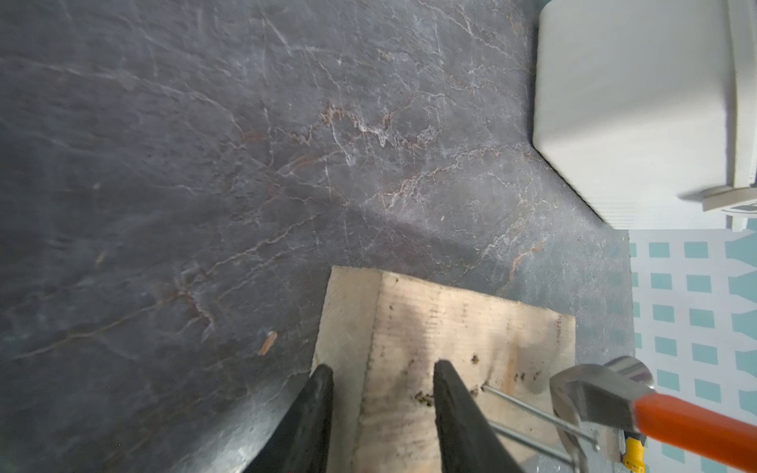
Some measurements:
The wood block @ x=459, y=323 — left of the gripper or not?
No

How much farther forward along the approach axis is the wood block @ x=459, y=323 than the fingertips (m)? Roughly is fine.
Approx. 0.03 m.

